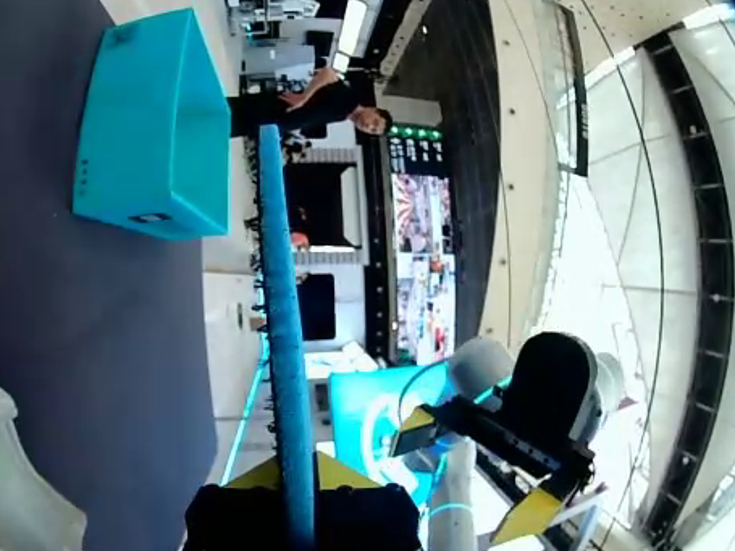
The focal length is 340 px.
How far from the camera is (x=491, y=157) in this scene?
5701 mm

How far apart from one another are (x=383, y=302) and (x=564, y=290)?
3.675 metres

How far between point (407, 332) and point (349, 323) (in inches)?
50.65

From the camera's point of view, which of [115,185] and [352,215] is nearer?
[115,185]

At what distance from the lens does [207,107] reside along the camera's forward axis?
2.045ft

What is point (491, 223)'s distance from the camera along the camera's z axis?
5.994m

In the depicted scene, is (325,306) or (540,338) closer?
(540,338)

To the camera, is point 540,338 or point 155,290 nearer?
point 540,338

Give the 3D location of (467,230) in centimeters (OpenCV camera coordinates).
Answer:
(204.3, -94.2, 671.8)

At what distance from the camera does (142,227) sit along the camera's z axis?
0.453 metres

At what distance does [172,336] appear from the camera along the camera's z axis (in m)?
0.638

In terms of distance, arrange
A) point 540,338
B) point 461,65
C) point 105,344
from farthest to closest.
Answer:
point 461,65 → point 105,344 → point 540,338

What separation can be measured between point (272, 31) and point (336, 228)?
4.561 meters

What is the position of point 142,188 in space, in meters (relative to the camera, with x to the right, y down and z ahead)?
(-0.240, -0.106, 0.311)

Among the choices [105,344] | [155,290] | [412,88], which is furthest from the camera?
[412,88]

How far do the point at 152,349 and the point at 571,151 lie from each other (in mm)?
5880

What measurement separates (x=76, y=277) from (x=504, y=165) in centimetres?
604.1

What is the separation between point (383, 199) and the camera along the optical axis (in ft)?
23.250

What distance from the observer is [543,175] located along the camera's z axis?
16.464 feet

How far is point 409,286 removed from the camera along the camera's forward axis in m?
6.939

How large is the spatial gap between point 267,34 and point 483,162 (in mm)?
4918

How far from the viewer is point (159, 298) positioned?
579mm

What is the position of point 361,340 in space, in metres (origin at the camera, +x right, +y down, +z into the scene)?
(-0.128, 1.381, 7.265)
